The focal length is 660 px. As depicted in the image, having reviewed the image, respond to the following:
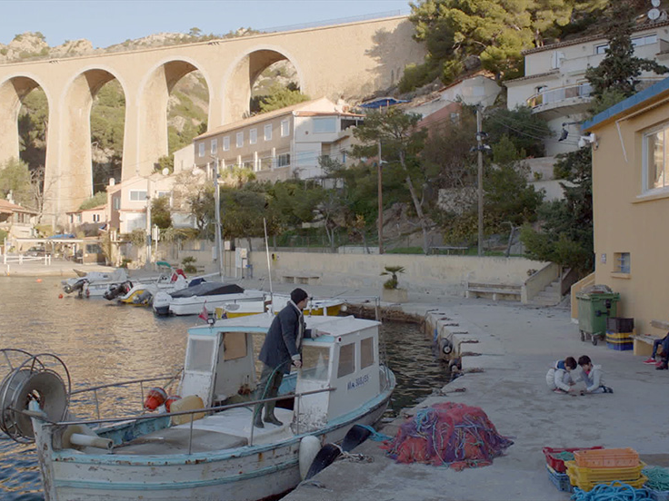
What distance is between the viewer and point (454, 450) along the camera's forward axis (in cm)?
694

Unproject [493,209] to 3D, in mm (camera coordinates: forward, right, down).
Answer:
(32718, 7899, -2061)

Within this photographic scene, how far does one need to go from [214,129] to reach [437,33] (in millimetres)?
26950

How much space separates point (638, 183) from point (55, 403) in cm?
1196

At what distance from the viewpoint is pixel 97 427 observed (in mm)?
8613

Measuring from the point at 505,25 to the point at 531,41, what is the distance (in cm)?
374

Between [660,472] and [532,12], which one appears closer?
[660,472]

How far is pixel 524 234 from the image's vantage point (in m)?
23.7

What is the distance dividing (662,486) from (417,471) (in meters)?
2.26

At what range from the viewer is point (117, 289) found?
37607mm

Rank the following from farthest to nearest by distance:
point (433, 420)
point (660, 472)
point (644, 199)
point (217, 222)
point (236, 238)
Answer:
point (236, 238), point (217, 222), point (644, 199), point (433, 420), point (660, 472)

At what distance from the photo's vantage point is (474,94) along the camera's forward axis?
171 ft

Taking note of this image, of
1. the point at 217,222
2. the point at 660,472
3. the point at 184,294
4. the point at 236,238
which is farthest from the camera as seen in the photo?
the point at 236,238

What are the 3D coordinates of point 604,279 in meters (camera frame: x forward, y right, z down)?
(15.72, 6.49, 0.71)

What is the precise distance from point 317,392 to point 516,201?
2407 cm

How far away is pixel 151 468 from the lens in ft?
23.3

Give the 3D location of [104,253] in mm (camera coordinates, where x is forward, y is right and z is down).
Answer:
(67878, -23493, 320)

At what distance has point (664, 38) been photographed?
4030cm

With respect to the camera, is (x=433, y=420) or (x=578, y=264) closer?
(x=433, y=420)

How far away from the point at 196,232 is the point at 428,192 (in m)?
23.4

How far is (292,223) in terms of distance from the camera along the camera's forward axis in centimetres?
4717

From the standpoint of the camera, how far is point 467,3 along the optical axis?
56461 mm
